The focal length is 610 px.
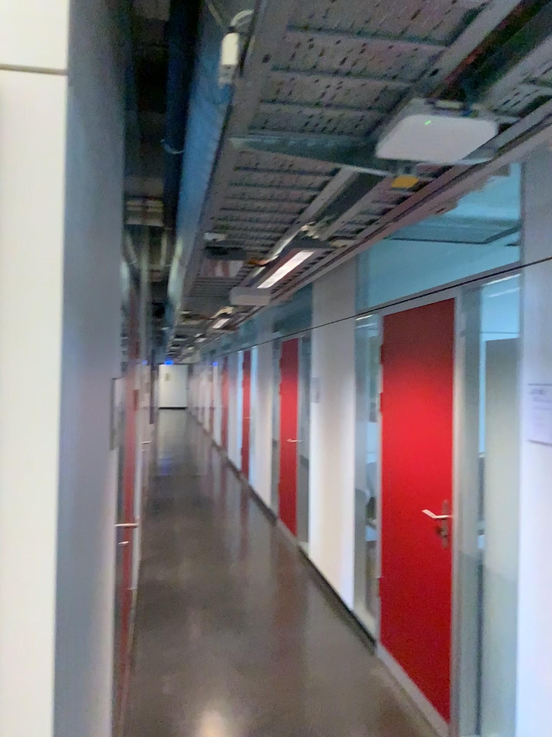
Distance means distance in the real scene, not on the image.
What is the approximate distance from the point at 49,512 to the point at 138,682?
297 cm

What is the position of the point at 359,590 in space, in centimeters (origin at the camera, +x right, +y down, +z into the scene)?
(57, 154, 409)

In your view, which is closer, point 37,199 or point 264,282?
point 37,199

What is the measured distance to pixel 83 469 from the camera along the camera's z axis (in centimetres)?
117

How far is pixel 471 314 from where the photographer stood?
2.80 meters

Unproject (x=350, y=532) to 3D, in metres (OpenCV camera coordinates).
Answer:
(0.53, 1.20, 4.27)

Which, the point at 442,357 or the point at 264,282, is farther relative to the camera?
the point at 264,282

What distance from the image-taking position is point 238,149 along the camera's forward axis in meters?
1.63

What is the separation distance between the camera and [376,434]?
385 centimetres

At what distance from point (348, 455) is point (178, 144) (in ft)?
8.15

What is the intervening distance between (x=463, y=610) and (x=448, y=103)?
227 cm

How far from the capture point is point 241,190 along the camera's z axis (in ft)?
6.63

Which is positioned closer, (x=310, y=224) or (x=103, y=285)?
(x=103, y=285)

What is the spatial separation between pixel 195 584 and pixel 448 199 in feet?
12.8

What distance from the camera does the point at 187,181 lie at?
2781mm

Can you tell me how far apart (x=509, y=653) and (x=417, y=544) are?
2.63ft

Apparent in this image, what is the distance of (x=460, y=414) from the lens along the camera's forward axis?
2816 mm

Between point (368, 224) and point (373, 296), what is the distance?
1.94 metres

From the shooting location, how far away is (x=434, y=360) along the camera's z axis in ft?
9.99

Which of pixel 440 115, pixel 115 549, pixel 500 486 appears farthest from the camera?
pixel 115 549

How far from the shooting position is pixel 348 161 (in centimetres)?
164

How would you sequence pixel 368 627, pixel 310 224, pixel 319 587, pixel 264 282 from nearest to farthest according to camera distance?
pixel 310 224 < pixel 264 282 < pixel 368 627 < pixel 319 587

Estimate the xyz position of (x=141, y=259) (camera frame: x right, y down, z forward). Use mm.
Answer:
(-888, -671, 4047)
